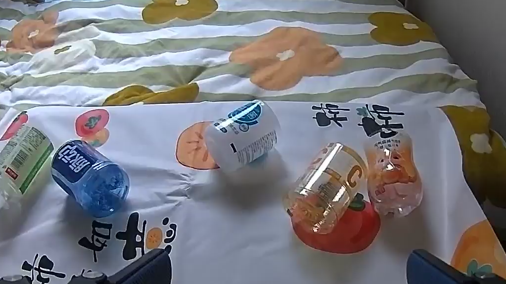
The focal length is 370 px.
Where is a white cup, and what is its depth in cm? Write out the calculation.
Pixel: (243, 138)
Edges: (210, 154), (276, 117)
Apparent size = sqrt((276 - 210)^2 + (154 - 117)^2) = 76 px
Real size: about 8.8 cm
Depth = focal length * real size / apparent size = 370 * 8.8 / 76 = 42.8 cm
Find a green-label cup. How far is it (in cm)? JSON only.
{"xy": [17, 166], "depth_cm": 37.4}
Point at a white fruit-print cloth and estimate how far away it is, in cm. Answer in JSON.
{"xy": [242, 257], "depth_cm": 36.6}
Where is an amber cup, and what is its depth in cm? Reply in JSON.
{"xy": [327, 189], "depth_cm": 35.5}
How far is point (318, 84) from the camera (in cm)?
86.0
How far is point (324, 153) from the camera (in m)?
0.383
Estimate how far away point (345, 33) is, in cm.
102.3
